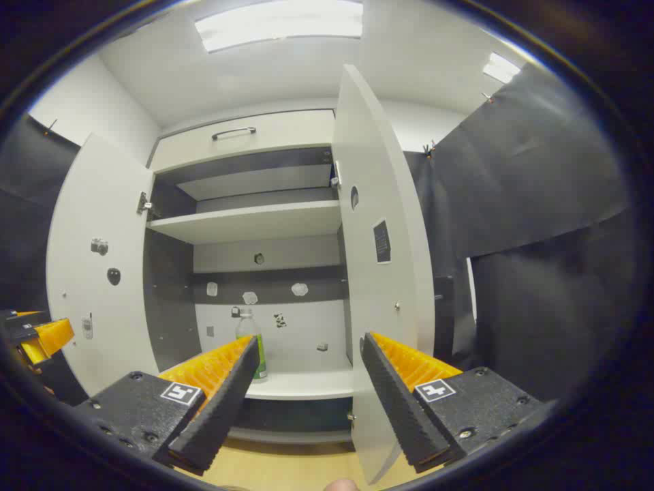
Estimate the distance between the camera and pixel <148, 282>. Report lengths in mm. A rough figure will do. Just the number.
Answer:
388
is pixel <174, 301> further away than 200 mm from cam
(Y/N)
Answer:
Y.
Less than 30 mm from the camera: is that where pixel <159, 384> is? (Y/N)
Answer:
N.
